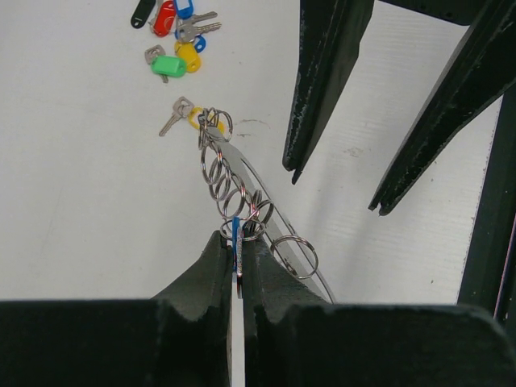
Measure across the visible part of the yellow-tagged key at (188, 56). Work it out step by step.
Actual span ≈ 3.9 cm
Endpoints: (181, 42), (195, 71)
Span in pixels = √((195 - 181)² + (71 - 42)²) = 32 px
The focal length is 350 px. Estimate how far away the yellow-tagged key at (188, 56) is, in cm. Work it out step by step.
Distance from the camera = focal length · actual span / span in pixels = 350 · 3.9 / 32 = 42.7 cm
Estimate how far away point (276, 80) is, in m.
0.376
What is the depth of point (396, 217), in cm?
32.2
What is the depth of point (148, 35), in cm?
43.2
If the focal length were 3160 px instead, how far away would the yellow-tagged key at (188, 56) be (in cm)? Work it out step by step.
Distance from the camera = focal length · actual span / span in pixels = 3160 · 3.9 / 32 = 385.1 cm
